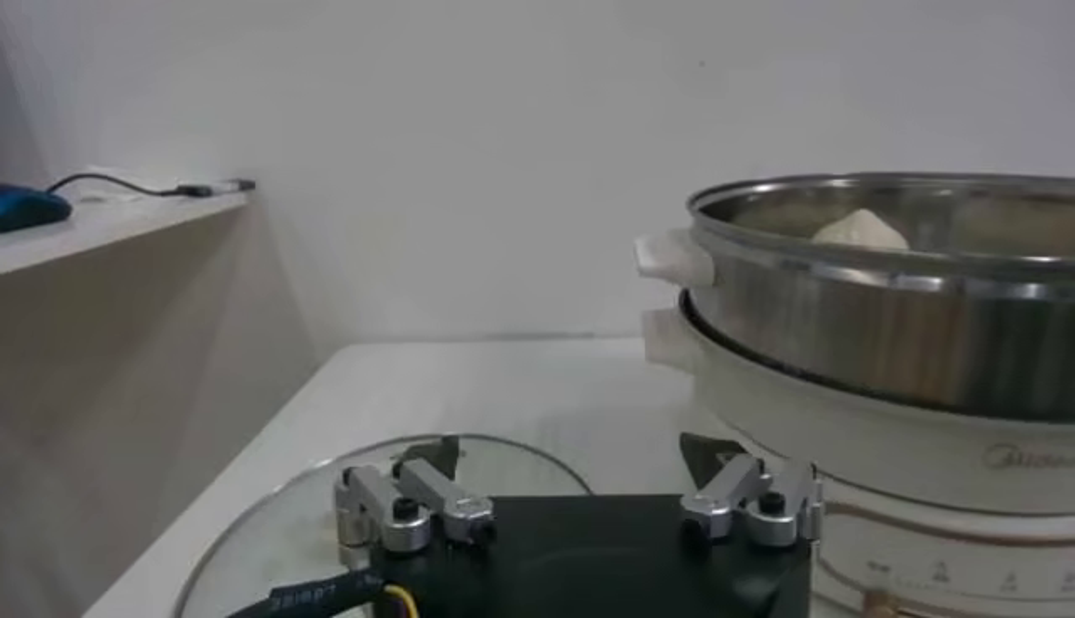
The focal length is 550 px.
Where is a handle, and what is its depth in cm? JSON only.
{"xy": [674, 261], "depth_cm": 34.0}
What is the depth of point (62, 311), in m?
0.77
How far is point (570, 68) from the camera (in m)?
0.62
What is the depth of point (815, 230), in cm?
46.3
